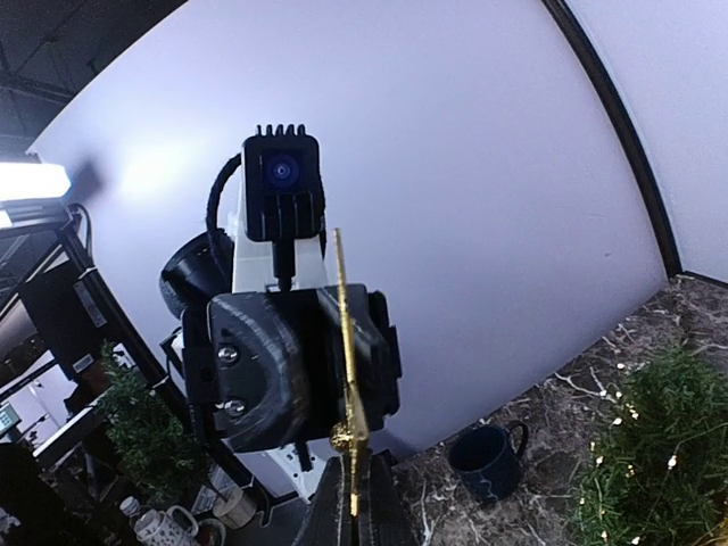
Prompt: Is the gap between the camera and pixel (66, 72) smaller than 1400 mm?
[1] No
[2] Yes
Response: 1

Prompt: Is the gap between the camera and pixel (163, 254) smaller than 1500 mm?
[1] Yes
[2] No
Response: 1

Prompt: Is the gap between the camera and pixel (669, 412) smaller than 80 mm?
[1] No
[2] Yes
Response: 1

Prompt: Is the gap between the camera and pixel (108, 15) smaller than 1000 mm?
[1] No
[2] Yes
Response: 1

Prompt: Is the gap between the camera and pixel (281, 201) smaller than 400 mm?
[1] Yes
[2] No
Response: 1

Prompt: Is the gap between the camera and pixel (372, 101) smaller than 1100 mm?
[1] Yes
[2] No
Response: 1

